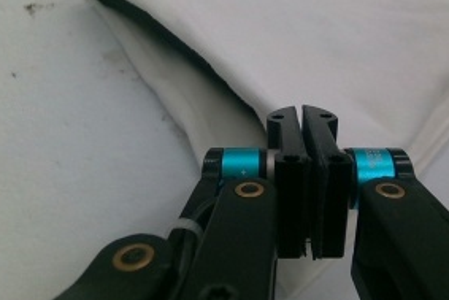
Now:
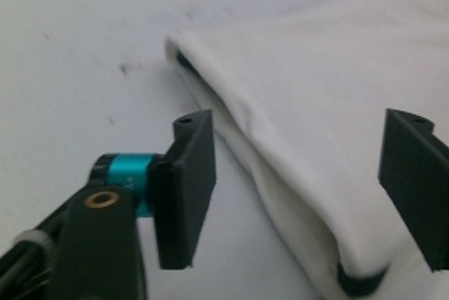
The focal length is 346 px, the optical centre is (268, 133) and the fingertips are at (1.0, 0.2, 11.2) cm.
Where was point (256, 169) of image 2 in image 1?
[192, 126]
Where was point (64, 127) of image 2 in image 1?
out of view
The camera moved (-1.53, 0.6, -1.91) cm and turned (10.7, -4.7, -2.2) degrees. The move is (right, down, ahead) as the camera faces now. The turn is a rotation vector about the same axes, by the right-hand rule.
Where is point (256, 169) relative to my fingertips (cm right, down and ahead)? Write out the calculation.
Same point in image 1: (192, 126)
Lens distortion: small
Without the rotation = (192, 126) rotated by (-10.7, 4.7, 2.2) degrees = (220, 188)
Shift in x = 220 − 256 = -36 px
Pixels from centre = 220 − 268 = -48 px
Depth = (focal length × move right − pixels from centre × move ahead) ÷ shift = (346 × (-1.53) − (-48) × (-1.91)) ÷ (-36) = (-529.38 − 91.68) ÷ (-36) = -621.06 ÷ (-36) = 17.3 cm
Right of the camera = (x − centre x) × depth ÷ focal length = (256 − 268) × 17.3 ÷ 346 = -0.6 cm
Down from the camera = (y − centre y) × depth ÷ focal length = (169 − 133) × 17.3 ÷ 346 = 1.8 cm
Offset = (right, down, depth) − fingertips = (-0.6, 1.8, 17.3) − (1.0, 0.2, 11.2) = (-1.6, 1.6, 6.1) cm
Would closing now pinch that exact spot? no
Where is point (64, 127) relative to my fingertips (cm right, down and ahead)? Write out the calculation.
Same point in image 1: out of view, so can't triangulate
Depth by eye ≈ 17.0 cm
Right of the camera = (x − centre x) × depth ÷ focal length = (64 − 268) × 17.0 ÷ 346 = -10.0 cm
Down from the camera = (y − centre y) × depth ÷ focal length = (127 − 133) × 17.0 ÷ 346 = -0.3 cm
Offset = (right, down, depth) − fingertips = (-10.0, -0.3, 17.0) − (1.0, 0.2, 11.2) = (-11.0, -0.5, 5.8) cm
Would closing now pinch that exact spot? no
